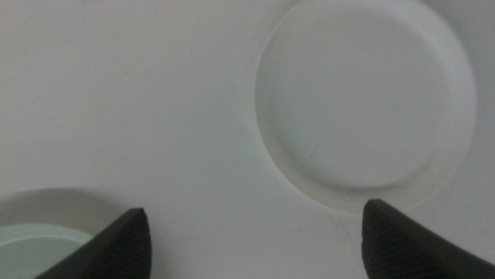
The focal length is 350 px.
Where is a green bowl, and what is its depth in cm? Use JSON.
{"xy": [39, 247], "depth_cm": 25.5}
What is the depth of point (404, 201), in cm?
29.0
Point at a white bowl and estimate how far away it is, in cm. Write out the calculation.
Position in the image: (364, 101)
Edges: (254, 107), (476, 107)
Size in pixels = 476 - 254 = 222 px
True size ≈ 19.1 cm
Depth = focal length × true size / size in pixels = 350 × 19.1 / 222 = 30.1 cm
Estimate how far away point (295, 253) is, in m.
0.281
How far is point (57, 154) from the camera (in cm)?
26.5
